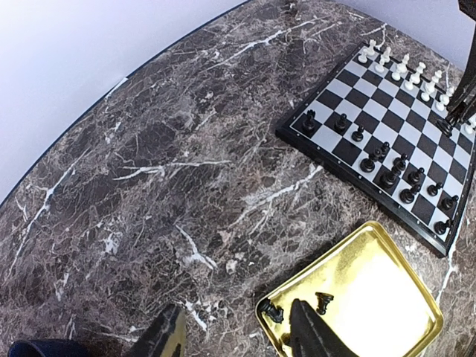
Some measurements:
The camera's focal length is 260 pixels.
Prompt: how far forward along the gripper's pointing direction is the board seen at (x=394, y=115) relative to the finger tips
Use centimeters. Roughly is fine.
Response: 26 centimeters

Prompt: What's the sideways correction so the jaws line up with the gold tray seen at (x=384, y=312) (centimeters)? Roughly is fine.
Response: right by 17 centimeters

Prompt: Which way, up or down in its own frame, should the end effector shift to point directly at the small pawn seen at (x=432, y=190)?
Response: down

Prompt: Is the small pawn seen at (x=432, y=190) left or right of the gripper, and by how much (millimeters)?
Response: right by 252 millimeters

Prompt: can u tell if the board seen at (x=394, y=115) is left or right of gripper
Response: right

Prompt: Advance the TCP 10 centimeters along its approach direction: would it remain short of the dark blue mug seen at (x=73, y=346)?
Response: no

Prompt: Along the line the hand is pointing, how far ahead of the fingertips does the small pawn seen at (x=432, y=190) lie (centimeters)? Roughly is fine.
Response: 17 centimeters

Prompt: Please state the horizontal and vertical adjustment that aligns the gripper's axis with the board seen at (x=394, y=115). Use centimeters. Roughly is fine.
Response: right by 23 centimeters, then up by 4 centimeters

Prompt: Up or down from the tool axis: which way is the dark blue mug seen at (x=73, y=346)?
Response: down

